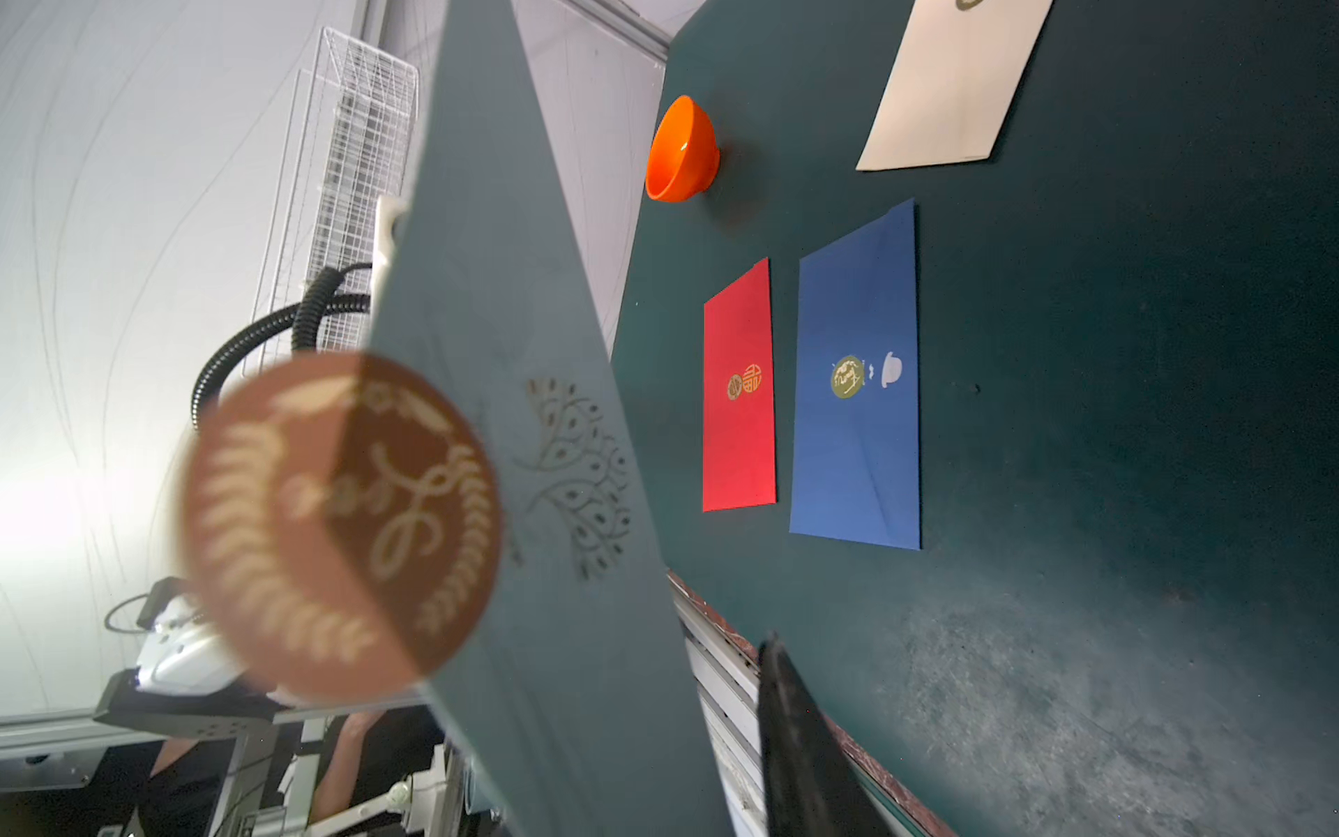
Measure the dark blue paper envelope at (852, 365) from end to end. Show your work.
Physical span ≈ 21.6 cm
Opposite edges: (851, 232), (855, 540)
Span in the image = √((855 - 851)² + (540 - 232)²) = 308 px
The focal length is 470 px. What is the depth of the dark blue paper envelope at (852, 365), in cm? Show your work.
Distance = focal length × physical span / span in the image = 470 × 21.6 / 308 = 33.0 cm
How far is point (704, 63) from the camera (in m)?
0.638
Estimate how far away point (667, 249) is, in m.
0.633
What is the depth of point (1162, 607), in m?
0.192
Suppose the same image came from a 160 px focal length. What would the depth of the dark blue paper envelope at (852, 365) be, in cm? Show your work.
Distance = focal length × physical span / span in the image = 160 × 21.6 / 308 = 11.2 cm
